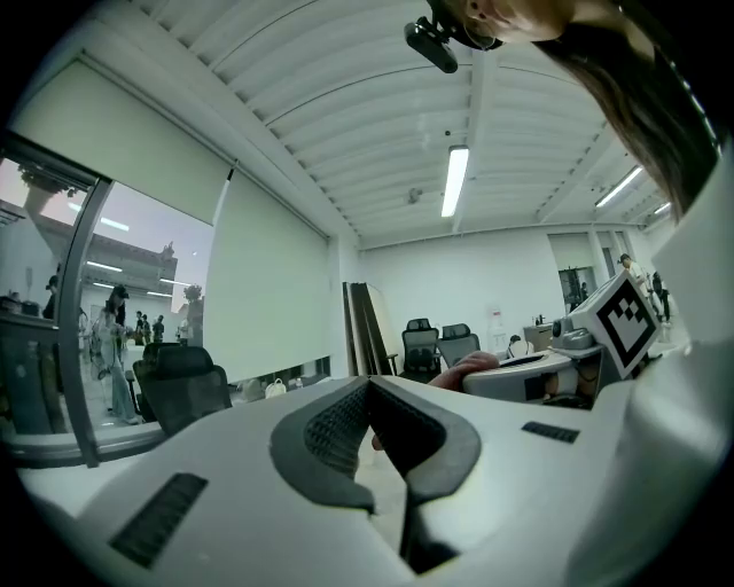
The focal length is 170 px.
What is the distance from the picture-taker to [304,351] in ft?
6.160

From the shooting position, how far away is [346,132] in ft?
4.499

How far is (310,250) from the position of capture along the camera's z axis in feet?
7.570

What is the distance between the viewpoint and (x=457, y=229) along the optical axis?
3.001 m

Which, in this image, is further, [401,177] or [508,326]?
[508,326]

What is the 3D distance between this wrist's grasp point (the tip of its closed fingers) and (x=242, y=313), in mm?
1517

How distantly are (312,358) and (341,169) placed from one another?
7.769 feet

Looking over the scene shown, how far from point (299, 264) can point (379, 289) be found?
6.029ft

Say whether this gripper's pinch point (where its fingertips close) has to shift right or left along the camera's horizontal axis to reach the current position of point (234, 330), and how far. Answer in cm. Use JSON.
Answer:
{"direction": "left", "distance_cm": 103.4}

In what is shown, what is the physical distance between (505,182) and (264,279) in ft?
11.323

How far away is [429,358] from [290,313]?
1816 millimetres

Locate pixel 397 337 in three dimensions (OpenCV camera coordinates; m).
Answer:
(0.580, 0.890, 3.233)

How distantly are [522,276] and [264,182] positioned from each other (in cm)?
438.0

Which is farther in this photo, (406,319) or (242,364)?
(406,319)

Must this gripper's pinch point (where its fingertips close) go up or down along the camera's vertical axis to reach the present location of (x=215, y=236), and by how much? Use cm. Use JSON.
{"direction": "up", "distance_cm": 47.3}

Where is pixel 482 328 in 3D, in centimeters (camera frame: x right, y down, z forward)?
(213.4, 68.7, 282.4)

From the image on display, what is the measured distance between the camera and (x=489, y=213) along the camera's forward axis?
274.7 centimetres

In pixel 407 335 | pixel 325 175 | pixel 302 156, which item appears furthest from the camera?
pixel 407 335

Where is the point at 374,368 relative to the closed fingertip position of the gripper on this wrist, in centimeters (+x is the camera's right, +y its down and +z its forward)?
(9.9, 109.6, 232.9)

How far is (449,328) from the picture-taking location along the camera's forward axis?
1.970 metres

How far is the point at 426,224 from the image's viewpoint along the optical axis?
10.448ft

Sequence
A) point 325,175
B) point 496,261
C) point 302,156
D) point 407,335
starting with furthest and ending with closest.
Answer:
point 496,261
point 407,335
point 325,175
point 302,156

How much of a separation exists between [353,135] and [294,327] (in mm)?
2144

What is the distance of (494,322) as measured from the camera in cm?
276.6

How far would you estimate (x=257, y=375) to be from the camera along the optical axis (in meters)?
1.232

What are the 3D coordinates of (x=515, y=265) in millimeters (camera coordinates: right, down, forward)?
(2919, -517, 2768)

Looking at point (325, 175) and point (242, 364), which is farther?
point (325, 175)
